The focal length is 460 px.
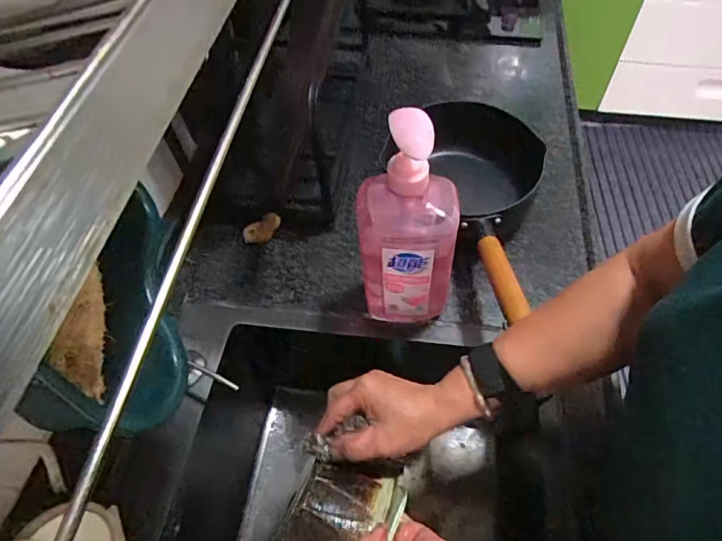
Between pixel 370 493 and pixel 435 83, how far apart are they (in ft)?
2.251

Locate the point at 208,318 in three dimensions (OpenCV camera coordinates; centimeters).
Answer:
(-18.0, 5.7, 57.4)

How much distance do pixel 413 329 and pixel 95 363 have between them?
323 millimetres

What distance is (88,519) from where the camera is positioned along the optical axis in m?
0.415

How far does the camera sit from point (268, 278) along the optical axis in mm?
599

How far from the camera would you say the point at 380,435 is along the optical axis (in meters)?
0.385

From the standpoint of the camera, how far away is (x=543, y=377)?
0.361 meters

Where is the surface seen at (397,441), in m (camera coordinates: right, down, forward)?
(0.031, 0.142, 0.383)

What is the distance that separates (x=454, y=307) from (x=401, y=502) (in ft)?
0.783

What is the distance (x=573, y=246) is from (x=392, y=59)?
19.77 inches

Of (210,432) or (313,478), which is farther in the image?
(210,432)

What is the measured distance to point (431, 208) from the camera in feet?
1.352

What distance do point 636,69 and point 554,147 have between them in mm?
1057

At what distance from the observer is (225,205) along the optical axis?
24.18 inches

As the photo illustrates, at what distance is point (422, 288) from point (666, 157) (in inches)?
61.87

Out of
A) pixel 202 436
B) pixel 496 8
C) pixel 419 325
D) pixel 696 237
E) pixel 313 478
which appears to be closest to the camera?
pixel 696 237

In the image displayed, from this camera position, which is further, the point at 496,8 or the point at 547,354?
the point at 496,8

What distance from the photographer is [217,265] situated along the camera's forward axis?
61.0 centimetres

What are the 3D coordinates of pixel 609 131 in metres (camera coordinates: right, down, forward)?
(0.967, -0.541, 1.719)

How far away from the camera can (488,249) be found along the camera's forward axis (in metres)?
0.488

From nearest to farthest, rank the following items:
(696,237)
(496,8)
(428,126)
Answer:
(696,237) → (428,126) → (496,8)

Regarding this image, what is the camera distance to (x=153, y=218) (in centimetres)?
42.8

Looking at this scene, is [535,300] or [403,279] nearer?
[403,279]
